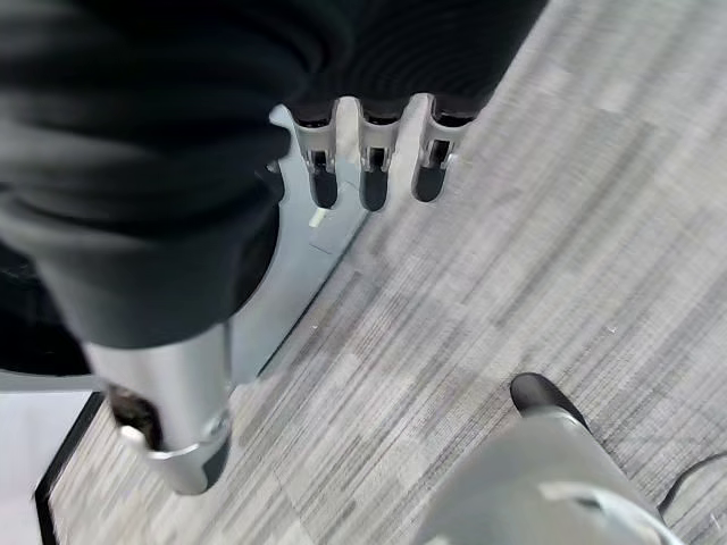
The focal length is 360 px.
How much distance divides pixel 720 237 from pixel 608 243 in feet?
0.413

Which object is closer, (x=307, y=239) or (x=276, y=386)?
(x=307, y=239)

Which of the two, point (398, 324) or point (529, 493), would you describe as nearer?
point (529, 493)

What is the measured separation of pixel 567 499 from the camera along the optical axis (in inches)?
9.26

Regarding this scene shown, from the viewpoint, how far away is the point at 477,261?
61.4cm

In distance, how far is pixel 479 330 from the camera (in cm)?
59.4

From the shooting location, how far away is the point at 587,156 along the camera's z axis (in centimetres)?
56.0

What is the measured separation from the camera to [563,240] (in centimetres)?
55.8

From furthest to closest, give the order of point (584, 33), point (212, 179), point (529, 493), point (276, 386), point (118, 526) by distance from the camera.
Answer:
point (118, 526), point (276, 386), point (584, 33), point (529, 493), point (212, 179)

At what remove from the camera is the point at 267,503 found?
75.1 cm

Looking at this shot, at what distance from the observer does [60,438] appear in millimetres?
1204

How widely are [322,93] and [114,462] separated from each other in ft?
4.521

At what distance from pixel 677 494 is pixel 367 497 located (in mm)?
444

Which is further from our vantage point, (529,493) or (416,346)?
(416,346)

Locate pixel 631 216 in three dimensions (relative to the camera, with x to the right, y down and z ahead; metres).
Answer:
(0.417, -0.105, 0.523)

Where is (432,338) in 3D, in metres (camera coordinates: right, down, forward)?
(0.154, 0.089, 0.630)

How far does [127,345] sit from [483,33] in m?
0.089

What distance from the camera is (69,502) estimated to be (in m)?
1.224

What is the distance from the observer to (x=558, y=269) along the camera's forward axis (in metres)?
0.555

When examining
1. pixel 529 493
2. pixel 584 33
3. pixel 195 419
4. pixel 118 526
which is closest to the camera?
pixel 195 419

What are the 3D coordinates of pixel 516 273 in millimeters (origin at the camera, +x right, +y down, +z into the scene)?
(278, -25, 582)

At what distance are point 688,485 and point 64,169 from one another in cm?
67.9

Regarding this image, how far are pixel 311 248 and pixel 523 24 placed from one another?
56.8 cm
